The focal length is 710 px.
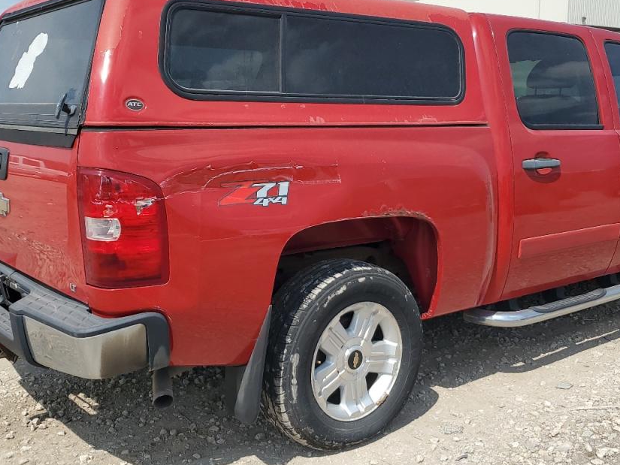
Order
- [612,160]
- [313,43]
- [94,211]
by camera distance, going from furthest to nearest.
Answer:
[612,160], [313,43], [94,211]

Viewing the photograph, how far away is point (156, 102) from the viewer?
2.63m

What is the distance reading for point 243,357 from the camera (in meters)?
2.96

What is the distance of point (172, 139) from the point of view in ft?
8.62

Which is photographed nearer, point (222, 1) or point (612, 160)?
point (222, 1)

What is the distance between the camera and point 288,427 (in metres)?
3.04

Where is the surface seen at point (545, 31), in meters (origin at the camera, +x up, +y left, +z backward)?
(1.14, -1.34, -4.00)

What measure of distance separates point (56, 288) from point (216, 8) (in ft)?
4.20

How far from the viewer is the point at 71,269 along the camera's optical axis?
9.00ft

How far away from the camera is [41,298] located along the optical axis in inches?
115

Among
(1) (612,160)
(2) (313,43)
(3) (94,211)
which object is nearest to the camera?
(3) (94,211)

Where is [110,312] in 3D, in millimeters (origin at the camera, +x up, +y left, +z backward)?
(-292, 729, -2643)

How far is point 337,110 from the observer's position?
3.09 meters

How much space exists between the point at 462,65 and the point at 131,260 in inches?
77.6

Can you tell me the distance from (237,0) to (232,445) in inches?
78.2

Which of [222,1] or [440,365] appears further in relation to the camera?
[440,365]

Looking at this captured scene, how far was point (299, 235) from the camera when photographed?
10.3ft

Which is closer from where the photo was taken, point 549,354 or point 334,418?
point 334,418

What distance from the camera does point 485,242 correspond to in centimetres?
357

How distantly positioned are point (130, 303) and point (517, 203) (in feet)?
6.66

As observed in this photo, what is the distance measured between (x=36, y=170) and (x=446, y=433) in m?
2.19

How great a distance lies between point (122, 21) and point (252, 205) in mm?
818

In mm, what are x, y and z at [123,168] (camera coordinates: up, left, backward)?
(223, 650, -2532)
